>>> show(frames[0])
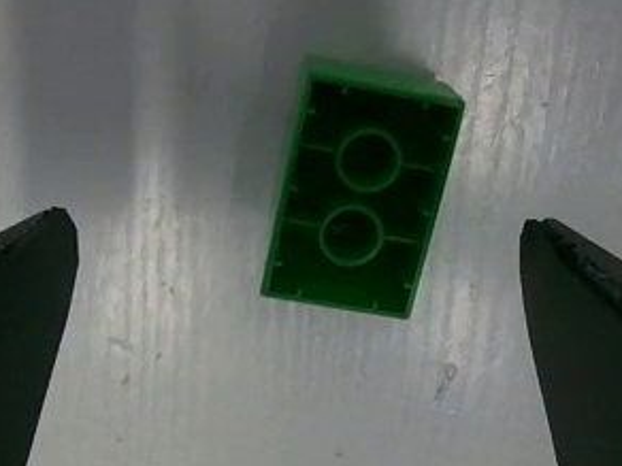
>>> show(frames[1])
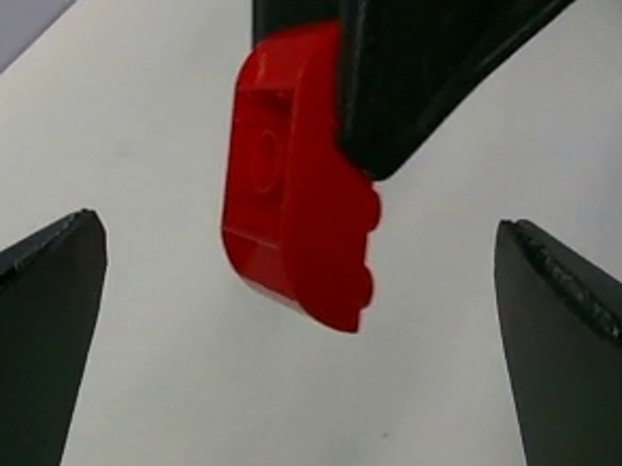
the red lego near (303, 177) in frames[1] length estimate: 5.4 centimetres
